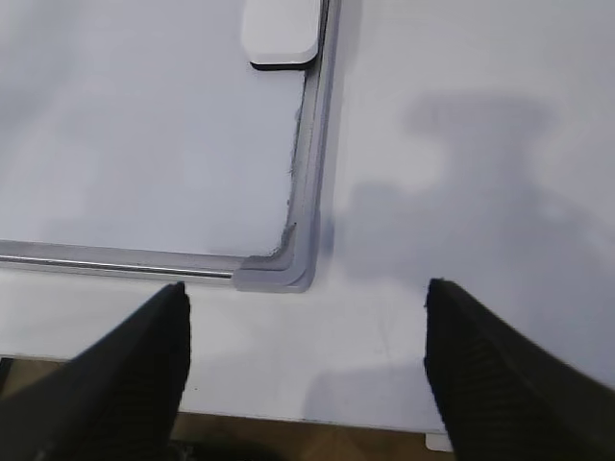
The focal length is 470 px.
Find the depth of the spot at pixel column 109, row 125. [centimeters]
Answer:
37.8 cm or so.
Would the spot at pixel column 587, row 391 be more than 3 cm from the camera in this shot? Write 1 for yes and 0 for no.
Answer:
1
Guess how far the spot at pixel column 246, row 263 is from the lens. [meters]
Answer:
Close to 0.308 m.
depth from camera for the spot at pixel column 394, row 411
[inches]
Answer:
Around 10.9 in.
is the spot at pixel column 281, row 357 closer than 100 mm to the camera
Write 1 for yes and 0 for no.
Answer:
0
